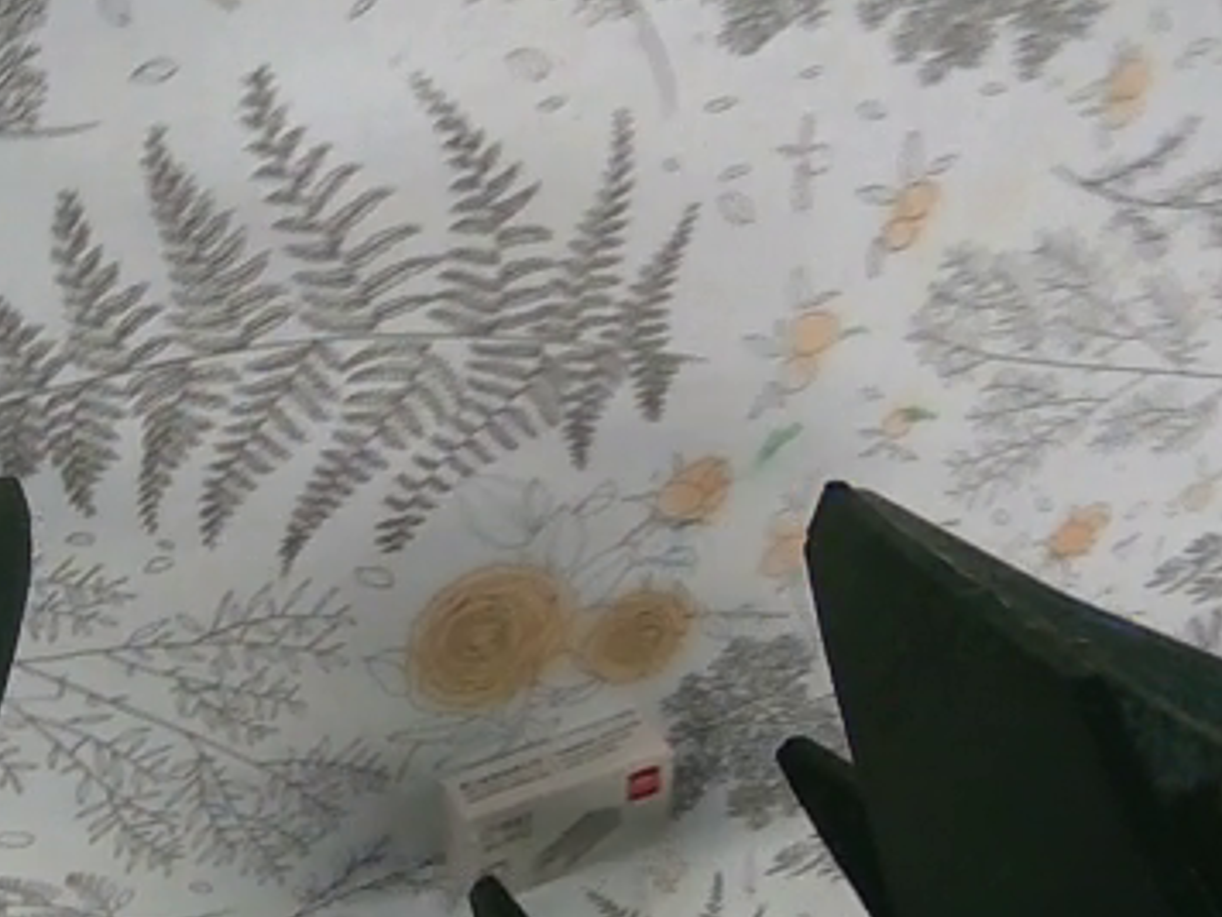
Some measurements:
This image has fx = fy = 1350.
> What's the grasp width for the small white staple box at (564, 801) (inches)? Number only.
1.2
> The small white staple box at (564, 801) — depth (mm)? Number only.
311
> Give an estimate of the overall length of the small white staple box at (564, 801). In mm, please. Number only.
56
